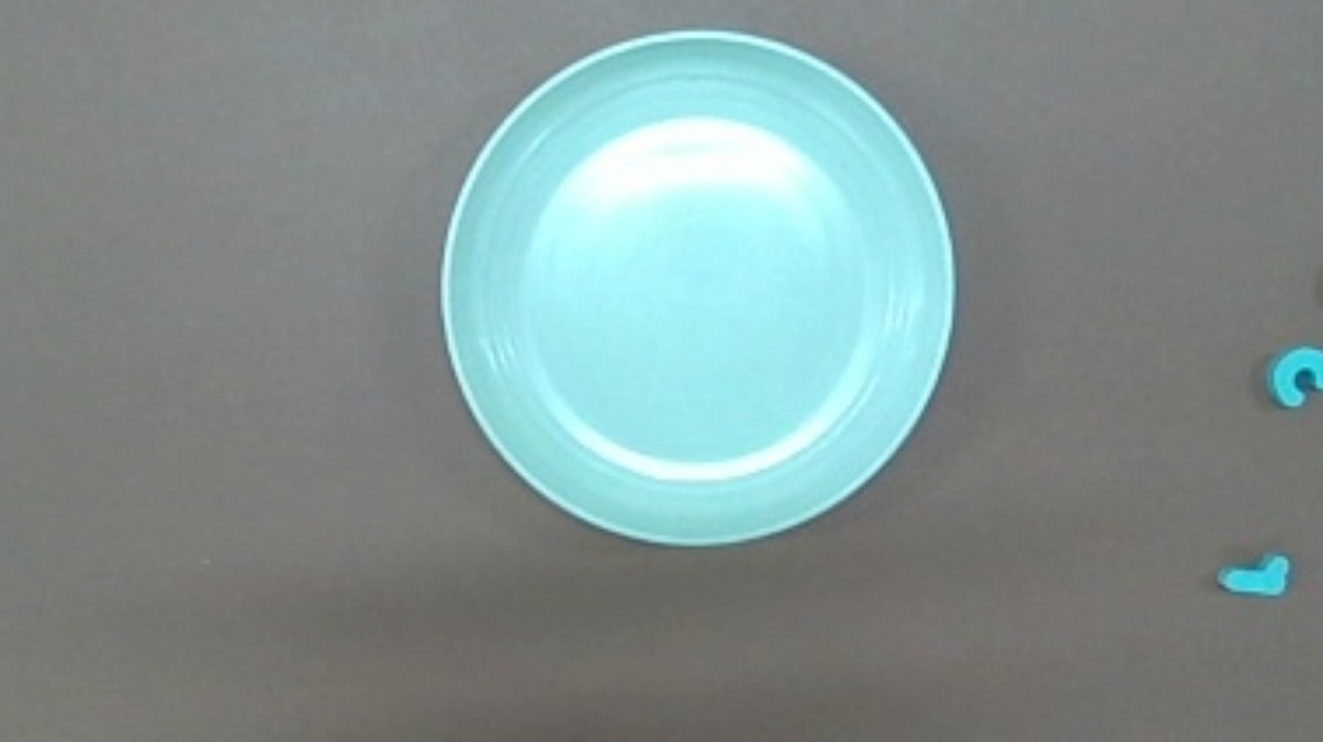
1. Quick check: width of the green plate? Reply in plain English.
Approximately 19.7 centimetres.
2. depth of the green plate
Reply in plain English.
Close to 54.0 centimetres.
